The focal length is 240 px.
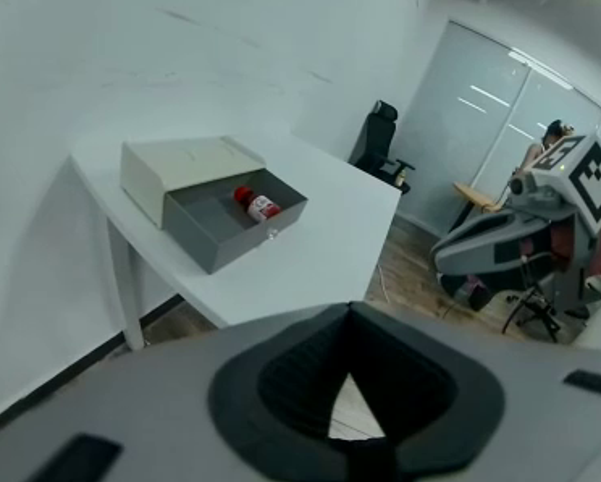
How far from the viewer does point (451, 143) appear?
218.2 centimetres

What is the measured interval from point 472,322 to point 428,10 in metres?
3.19

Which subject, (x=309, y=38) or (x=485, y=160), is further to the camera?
(x=485, y=160)

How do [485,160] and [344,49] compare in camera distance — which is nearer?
[344,49]

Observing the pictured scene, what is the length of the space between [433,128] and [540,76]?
55.76 inches

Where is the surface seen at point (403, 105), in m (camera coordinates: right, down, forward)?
(1.121, -1.488, 2.261)

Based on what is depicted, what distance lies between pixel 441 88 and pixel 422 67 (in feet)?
1.08

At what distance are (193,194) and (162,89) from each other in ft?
0.99

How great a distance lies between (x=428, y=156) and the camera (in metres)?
2.35

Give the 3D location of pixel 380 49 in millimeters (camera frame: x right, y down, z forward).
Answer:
(544, -1383, 1350)

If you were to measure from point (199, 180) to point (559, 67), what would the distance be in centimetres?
348.4

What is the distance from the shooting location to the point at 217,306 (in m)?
0.30

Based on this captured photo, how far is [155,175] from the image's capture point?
322 mm

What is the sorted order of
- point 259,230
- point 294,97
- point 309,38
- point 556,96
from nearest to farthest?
point 259,230 → point 309,38 → point 294,97 → point 556,96

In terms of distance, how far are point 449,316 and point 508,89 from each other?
7.943 ft

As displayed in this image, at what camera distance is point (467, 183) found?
226.1 cm

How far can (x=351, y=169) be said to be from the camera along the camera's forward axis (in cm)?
95.7

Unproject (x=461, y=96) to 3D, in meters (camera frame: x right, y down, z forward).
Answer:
(1.709, -1.515, 1.938)

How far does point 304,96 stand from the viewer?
0.98 m

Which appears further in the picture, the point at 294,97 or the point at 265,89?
the point at 294,97

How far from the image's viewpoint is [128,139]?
48.1 centimetres

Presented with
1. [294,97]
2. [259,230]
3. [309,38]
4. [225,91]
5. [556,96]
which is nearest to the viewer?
[259,230]

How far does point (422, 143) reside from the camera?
7.636 feet
